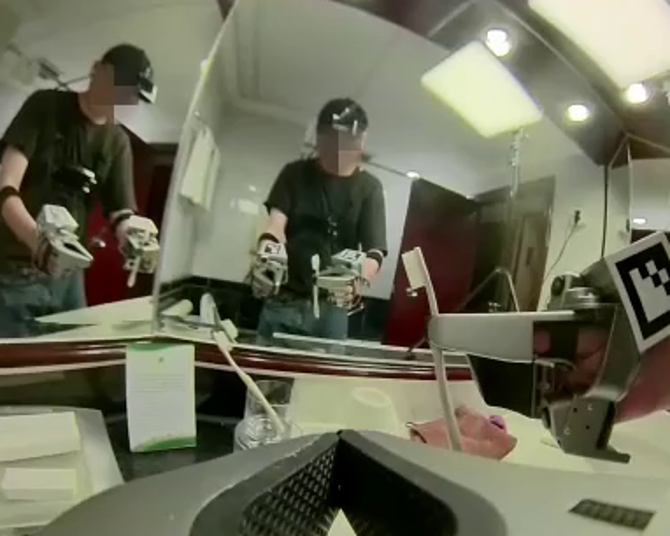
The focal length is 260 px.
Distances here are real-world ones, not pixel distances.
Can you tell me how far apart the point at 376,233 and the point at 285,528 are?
41.40 inches

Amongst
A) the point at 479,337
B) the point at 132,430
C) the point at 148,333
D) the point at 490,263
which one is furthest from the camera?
the point at 490,263

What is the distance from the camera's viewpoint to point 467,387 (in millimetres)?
505

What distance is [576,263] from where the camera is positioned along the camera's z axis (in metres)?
1.203

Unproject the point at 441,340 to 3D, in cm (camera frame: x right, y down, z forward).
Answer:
(7.7, 5.2, 17.8)

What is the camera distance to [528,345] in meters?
0.146

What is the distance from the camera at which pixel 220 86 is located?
132.8 centimetres

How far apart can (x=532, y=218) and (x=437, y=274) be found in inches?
32.06

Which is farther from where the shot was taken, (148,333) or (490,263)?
(490,263)

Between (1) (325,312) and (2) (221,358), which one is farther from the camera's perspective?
(1) (325,312)

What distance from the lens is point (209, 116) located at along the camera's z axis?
1341 mm

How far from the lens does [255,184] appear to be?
1773 millimetres

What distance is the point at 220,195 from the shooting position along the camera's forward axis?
1.699 metres

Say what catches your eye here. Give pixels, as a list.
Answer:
- toothbrush (441, 370)

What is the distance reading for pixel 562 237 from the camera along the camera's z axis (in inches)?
52.40

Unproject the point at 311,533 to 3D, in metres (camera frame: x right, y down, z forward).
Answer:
(-0.008, 0.089, 0.063)

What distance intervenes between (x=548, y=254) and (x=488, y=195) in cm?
92.1

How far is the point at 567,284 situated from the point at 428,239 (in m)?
1.936
